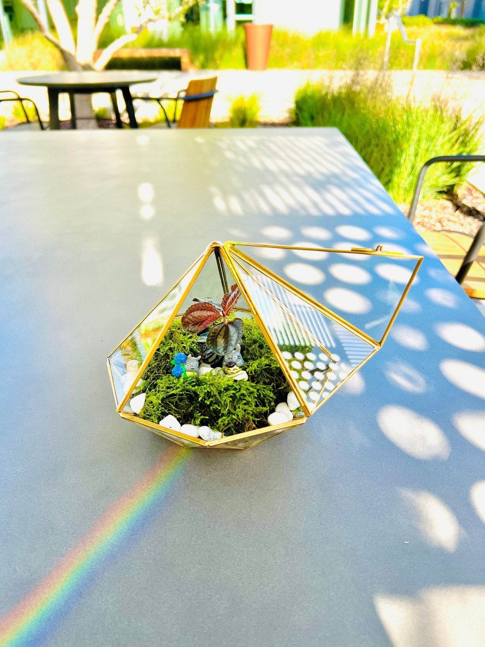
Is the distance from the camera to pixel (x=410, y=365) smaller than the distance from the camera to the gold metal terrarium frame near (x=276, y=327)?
no
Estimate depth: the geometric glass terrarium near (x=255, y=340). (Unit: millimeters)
579 mm
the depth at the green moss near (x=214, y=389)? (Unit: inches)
21.3 in
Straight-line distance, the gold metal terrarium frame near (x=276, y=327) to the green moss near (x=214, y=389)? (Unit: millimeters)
68 mm
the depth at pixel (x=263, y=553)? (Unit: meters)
0.501 m
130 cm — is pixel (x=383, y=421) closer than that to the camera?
yes
